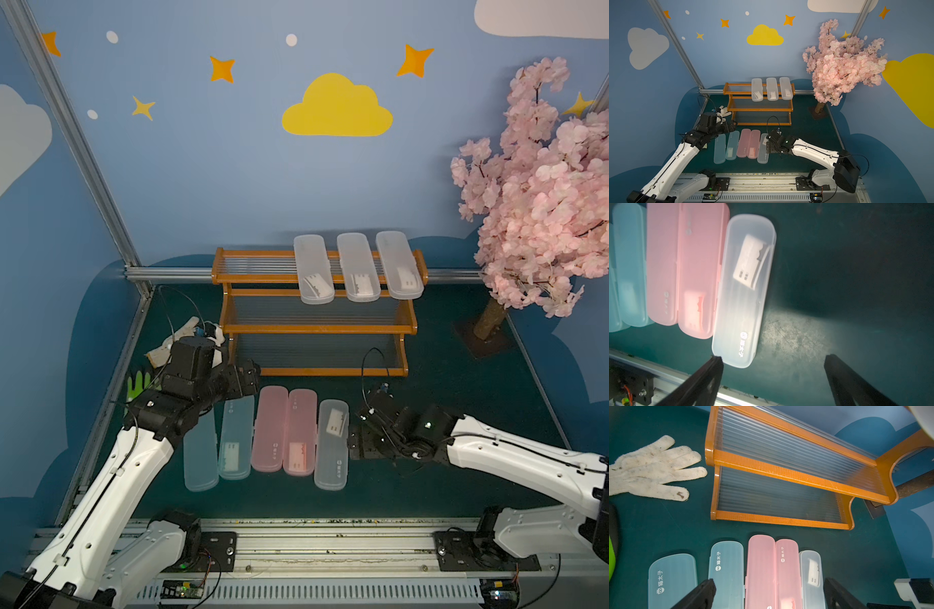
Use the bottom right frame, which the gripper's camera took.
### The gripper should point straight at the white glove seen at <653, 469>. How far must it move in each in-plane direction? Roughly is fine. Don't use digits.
left by two hundred seventy-one millimetres, up by fifty-nine millimetres

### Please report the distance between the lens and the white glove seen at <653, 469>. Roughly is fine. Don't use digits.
two hundred sixty-five millimetres

